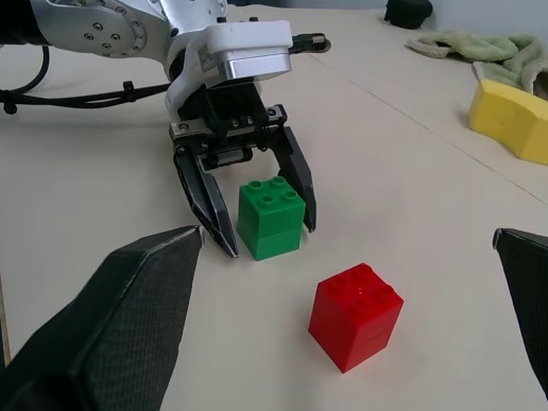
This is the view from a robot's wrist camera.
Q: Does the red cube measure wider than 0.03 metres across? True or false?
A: True
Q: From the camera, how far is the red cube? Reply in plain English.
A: The photo places the red cube at a depth of 0.190 metres.
